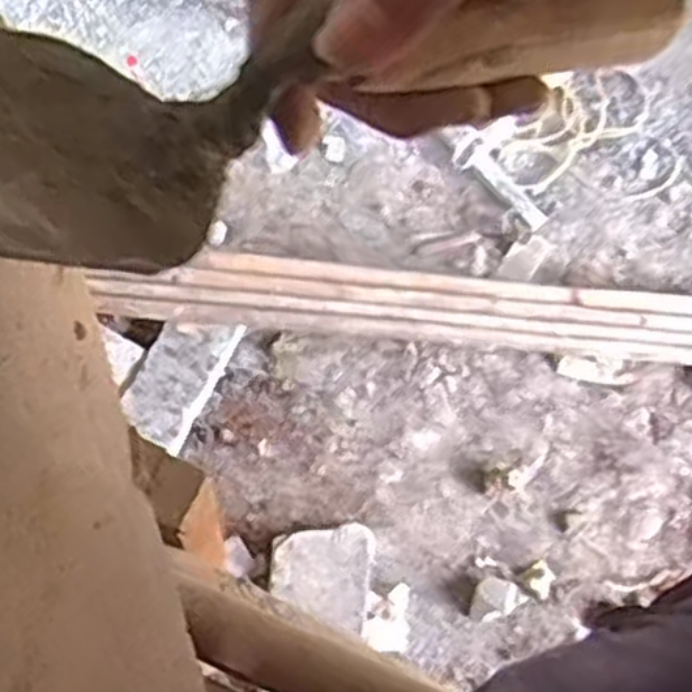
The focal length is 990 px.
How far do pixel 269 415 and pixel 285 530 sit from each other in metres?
0.31

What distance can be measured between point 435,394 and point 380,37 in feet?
8.54

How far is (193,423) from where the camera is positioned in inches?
102.11

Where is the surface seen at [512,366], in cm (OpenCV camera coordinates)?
(44.3, 6.1, 285.7)

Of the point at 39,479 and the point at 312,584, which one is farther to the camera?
the point at 312,584

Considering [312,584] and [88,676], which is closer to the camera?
[88,676]

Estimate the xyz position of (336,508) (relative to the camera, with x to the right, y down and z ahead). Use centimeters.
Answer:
(-3.1, 42.8, 261.7)

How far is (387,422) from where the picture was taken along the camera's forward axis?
2.77m

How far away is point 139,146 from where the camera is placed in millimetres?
257

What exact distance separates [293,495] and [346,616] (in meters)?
0.34

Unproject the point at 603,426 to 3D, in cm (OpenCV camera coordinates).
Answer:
(67.4, 22.2, 282.0)

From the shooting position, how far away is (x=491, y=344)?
2827 mm

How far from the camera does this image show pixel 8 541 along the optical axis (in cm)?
26.2

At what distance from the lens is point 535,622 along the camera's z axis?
258.1cm

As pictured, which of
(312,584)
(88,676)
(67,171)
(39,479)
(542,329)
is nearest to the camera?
(67,171)

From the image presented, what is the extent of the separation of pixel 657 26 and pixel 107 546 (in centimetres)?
24.4

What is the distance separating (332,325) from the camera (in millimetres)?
2682

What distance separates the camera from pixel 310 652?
74.2 cm

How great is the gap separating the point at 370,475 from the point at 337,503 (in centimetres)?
12.0

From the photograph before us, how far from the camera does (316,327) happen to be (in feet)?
8.72

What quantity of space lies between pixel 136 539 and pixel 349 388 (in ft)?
7.92

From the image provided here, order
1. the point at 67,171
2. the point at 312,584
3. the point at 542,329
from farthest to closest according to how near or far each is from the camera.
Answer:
the point at 542,329, the point at 312,584, the point at 67,171

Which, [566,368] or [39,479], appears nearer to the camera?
[39,479]
